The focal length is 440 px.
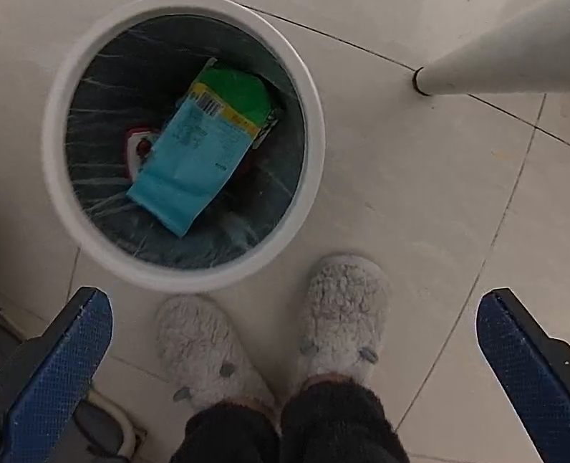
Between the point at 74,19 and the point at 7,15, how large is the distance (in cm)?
11.7

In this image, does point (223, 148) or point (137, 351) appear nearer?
point (223, 148)

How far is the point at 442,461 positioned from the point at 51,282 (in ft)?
1.95

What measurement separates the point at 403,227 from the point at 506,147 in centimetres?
15.4

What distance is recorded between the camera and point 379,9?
1.421 ft

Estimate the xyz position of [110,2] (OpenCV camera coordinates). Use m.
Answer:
(-0.211, -0.264, 0.445)

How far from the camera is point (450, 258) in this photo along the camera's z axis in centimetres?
49.2

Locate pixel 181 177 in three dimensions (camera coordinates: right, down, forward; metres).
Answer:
(-0.093, -0.047, 0.386)

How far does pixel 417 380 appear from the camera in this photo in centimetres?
52.8

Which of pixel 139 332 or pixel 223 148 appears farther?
pixel 139 332

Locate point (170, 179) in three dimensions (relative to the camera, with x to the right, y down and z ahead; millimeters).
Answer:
(-103, -45, 386)

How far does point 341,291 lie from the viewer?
0.49m

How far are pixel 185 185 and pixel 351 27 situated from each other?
247 mm

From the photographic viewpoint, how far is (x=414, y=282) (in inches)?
19.69

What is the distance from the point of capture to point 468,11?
426 millimetres

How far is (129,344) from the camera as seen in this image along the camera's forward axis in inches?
21.25

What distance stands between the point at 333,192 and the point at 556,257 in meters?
0.30

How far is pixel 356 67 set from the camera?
1.479 ft

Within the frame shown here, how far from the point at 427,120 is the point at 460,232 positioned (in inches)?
5.29

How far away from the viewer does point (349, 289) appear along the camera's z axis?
0.49 meters

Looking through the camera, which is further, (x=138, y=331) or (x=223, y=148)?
(x=138, y=331)
